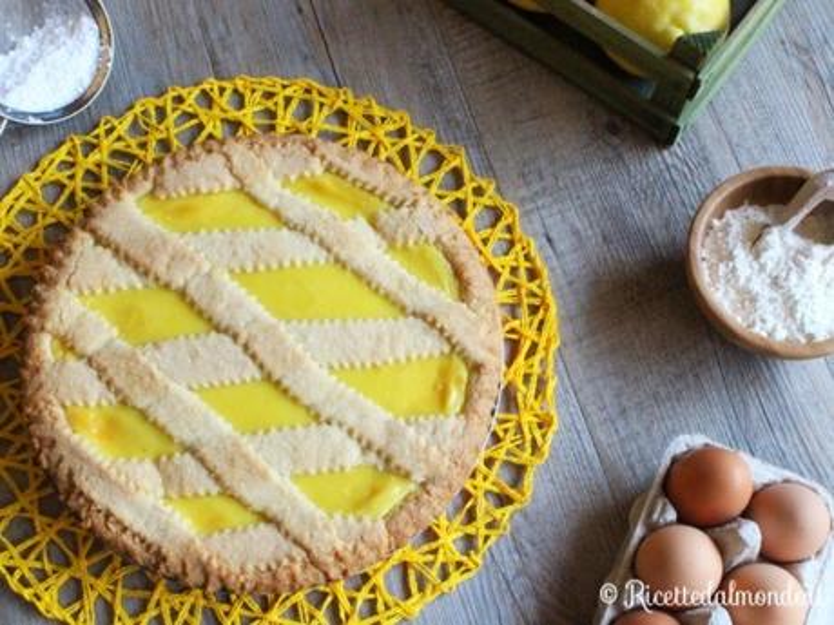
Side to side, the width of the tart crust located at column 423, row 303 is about 26 centimetres.
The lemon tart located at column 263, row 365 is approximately 26 centimetres in width.
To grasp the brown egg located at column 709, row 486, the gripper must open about 4 centimetres.
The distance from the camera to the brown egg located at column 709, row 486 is 93 centimetres.
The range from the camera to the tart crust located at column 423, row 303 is 97 centimetres.
